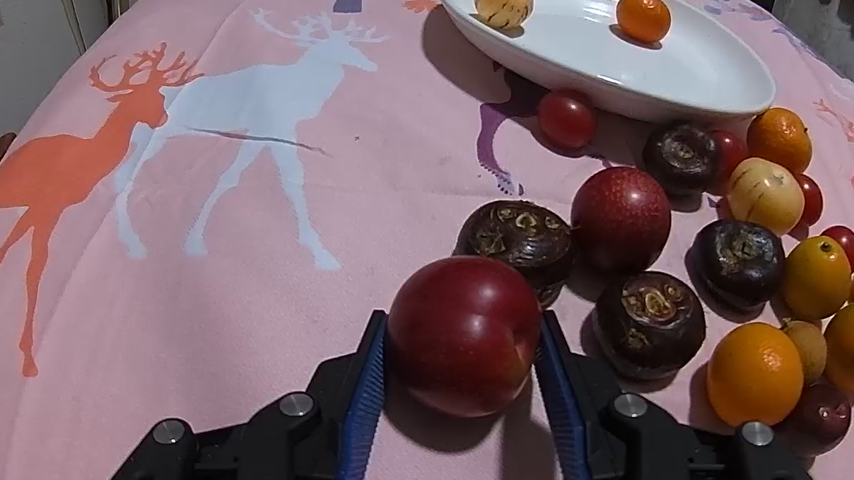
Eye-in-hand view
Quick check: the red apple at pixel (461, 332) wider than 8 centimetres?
No.
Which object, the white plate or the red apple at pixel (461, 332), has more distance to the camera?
The white plate.
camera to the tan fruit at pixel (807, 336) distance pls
Around 11.9 centimetres.
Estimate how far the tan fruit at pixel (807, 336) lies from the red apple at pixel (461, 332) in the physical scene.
Around 13.2 centimetres.
